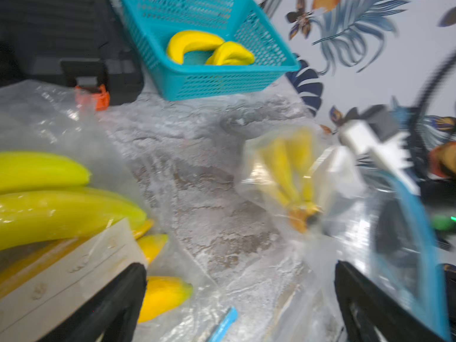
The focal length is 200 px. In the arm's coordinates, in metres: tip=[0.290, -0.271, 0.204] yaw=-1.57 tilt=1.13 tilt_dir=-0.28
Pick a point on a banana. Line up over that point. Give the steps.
Banana: pixel (7, 164)
Going straight down, the gripper lands at: (169, 290)
Gap right in the image ≈ -0.145 m
Gap up in the image ≈ 0.072 m
Image right, in the arm's axes = (cos(yaw), sin(yaw)) = (cos(-1.57), sin(-1.57)) = (0.001, -1.000)
Image up, in the arm's axes = (-sin(yaw), cos(yaw)) = (1.000, 0.001)
Move = gap right × image right + gap up × image up = -0.145 × (0.001, -1.000) + 0.072 × (1.000, 0.001) = (0.072, 0.145) m
Goal = tip + move = (0.290, -0.271) + (0.072, 0.145) = (0.362, -0.126) m
Length of the move = √(0.072² + 0.145²) = 0.162 m
Lined up before moving (within 0.02 m)? 0.162 ≥ 0.02, so no
